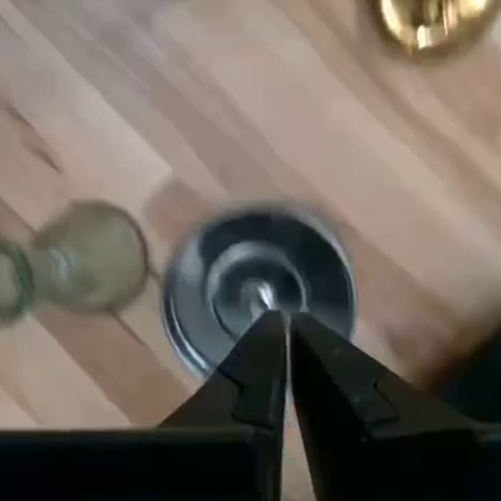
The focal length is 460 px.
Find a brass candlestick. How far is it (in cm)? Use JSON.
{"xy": [433, 23], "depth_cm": 22.5}
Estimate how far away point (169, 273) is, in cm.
27.0
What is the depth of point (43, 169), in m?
0.28
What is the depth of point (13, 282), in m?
0.20
